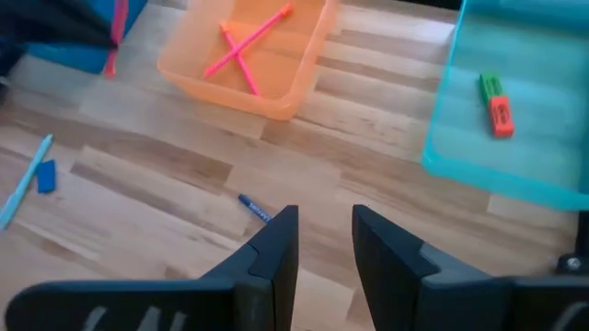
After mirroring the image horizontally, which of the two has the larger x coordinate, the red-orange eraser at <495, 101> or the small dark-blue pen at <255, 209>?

the small dark-blue pen

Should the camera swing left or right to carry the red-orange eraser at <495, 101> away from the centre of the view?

left

